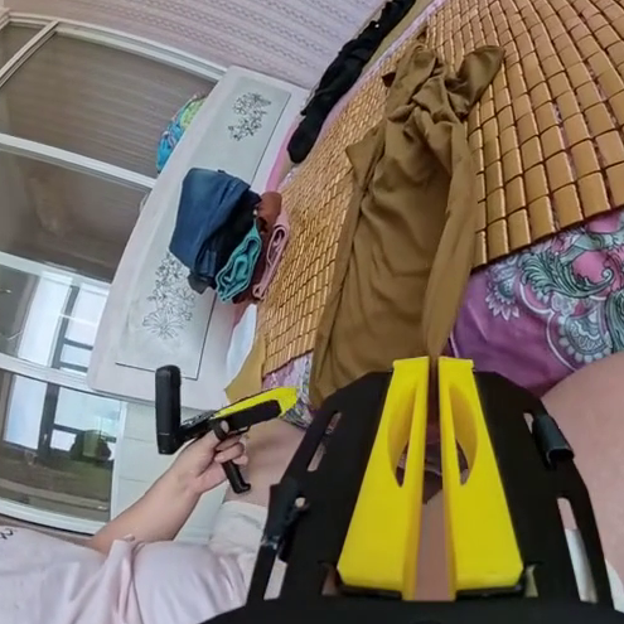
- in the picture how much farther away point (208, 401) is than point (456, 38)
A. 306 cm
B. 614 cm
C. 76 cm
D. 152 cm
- C
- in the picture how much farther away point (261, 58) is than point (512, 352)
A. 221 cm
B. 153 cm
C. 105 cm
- B
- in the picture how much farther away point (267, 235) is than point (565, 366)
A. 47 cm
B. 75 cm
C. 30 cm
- B
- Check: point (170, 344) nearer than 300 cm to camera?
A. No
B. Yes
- B
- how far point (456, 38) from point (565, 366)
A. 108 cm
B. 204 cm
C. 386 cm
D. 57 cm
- D
